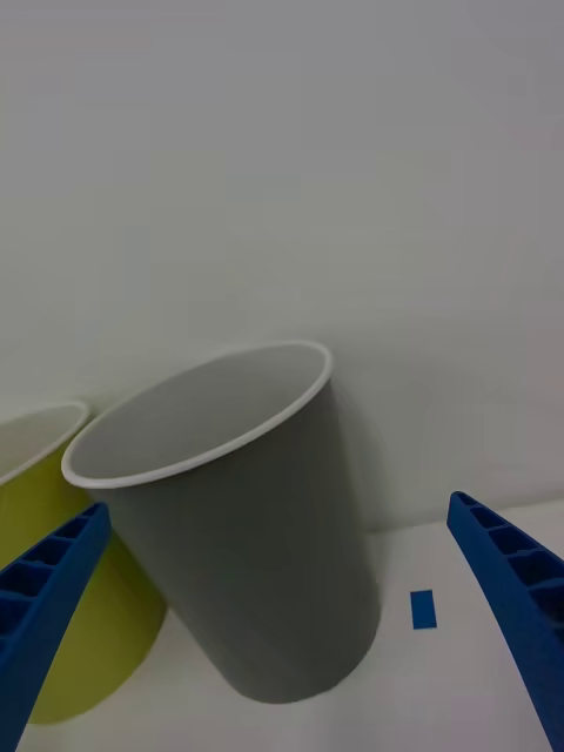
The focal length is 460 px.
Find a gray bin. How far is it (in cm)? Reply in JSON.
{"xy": [253, 534], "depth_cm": 29.3}
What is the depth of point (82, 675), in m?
0.392
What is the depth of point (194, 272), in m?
0.403
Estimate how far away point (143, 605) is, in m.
0.441
